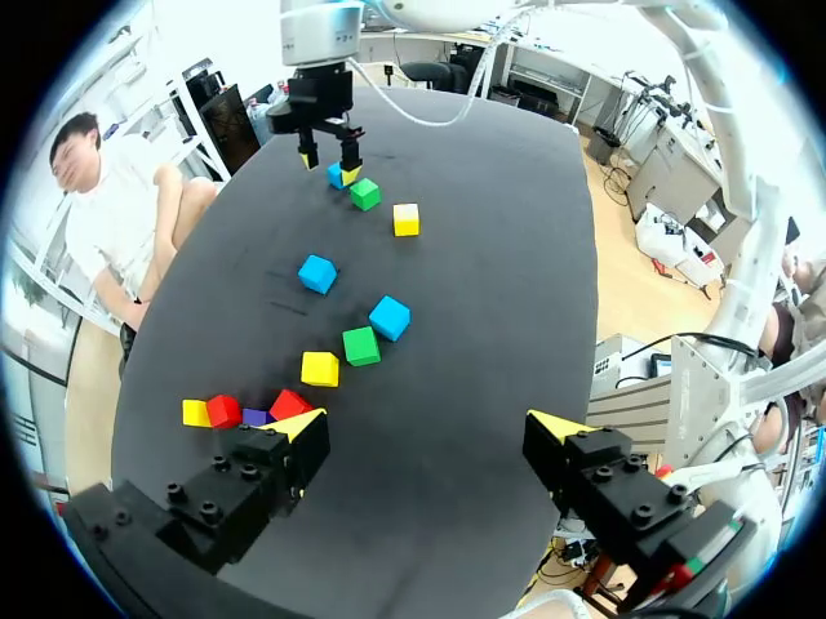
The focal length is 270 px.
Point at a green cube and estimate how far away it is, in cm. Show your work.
Pixel: (359, 341)
Edges: (357, 328), (364, 364)
Span in pixels = √((364 − 357)² + (364 − 328)²) = 37 px
Real span ≈ 3.5 cm
Depth = focal length × real span ÷ span in pixels = 270 × 3.5 ÷ 37 = 25.5 cm
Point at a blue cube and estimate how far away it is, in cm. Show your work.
Pixel: (391, 316)
Edges: (376, 307), (404, 328)
Span in pixels = √((404 − 376)² + (328 − 307)²) = 35 px
Real span ≈ 3.5 cm
Depth = focal length × real span ÷ span in pixels = 270 × 3.5 ÷ 35 = 27.0 cm
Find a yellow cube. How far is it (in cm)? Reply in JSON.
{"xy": [319, 366], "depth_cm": 24.5}
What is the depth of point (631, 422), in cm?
43.3
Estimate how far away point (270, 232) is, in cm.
34.2
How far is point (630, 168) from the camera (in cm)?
172.5
